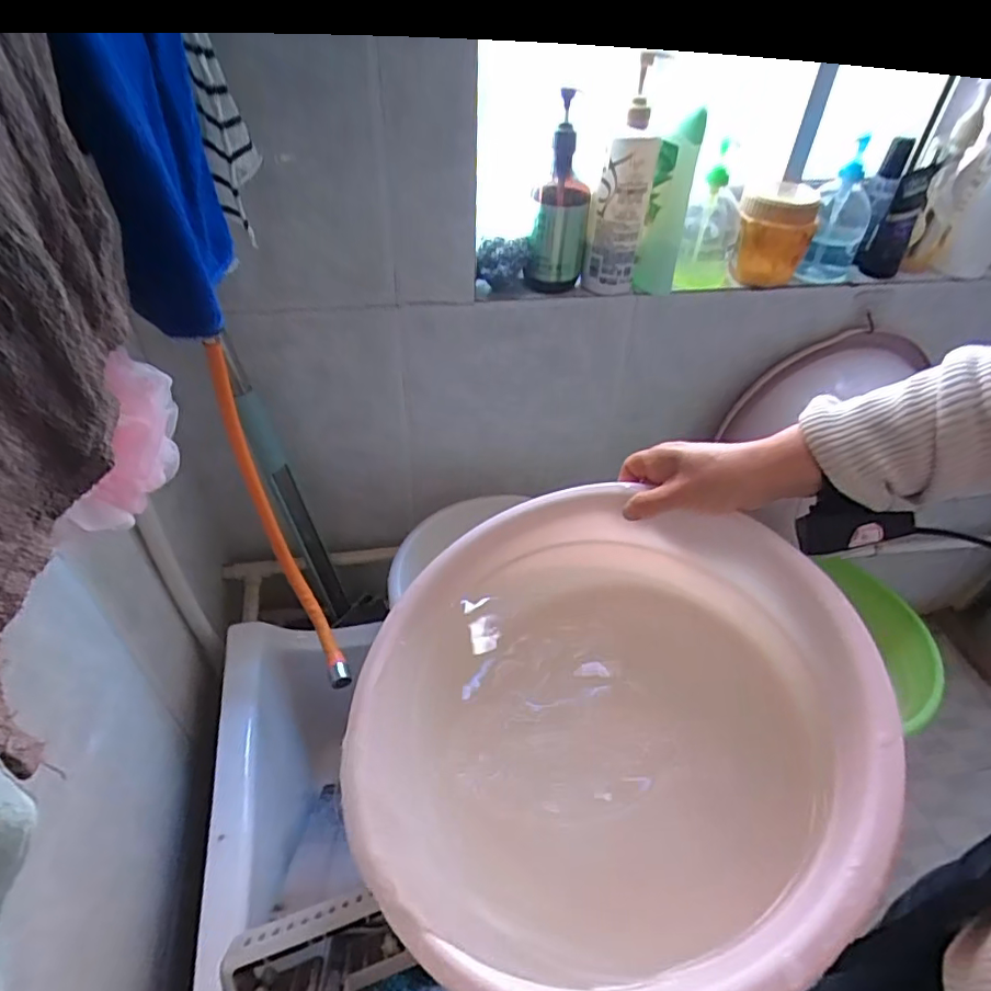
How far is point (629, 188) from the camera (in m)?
0.663
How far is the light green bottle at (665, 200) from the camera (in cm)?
72.6
